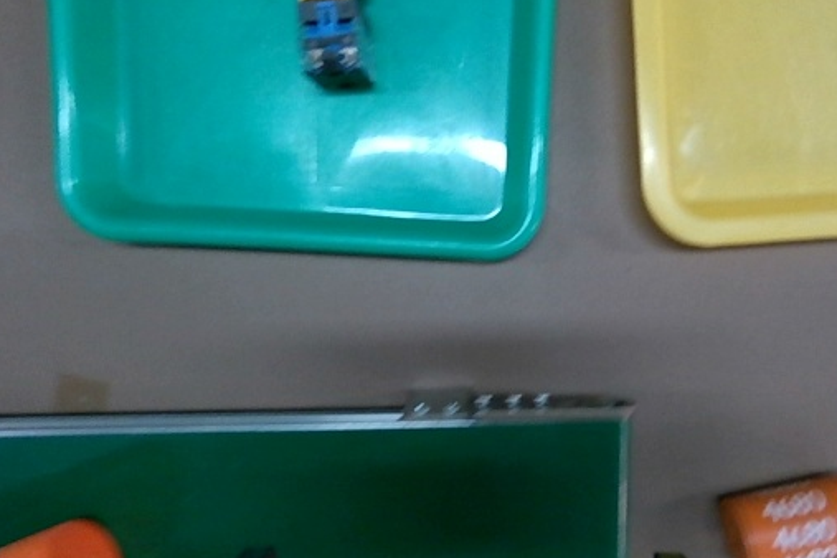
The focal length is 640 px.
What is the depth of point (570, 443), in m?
0.313
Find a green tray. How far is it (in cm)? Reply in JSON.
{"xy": [198, 139], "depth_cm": 35.0}
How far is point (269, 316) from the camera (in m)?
0.365
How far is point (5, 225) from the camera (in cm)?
35.2
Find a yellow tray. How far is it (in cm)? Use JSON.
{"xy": [784, 126], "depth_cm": 36.2}
